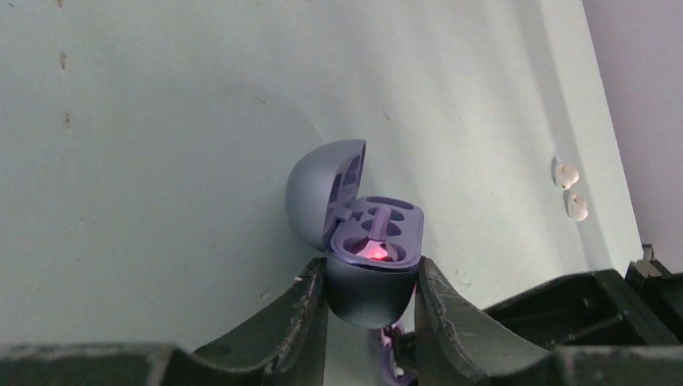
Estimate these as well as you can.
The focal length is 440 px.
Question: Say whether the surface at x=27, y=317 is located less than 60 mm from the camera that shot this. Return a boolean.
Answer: False

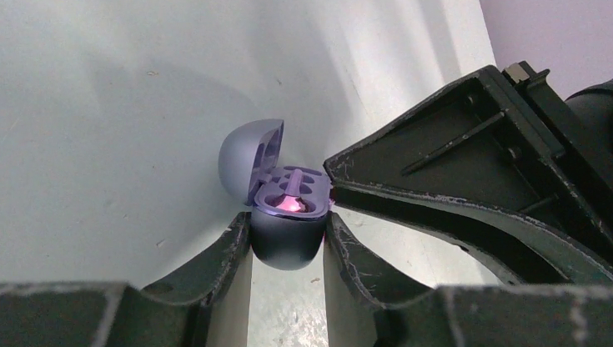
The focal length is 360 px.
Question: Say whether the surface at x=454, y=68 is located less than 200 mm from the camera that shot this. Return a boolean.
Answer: False

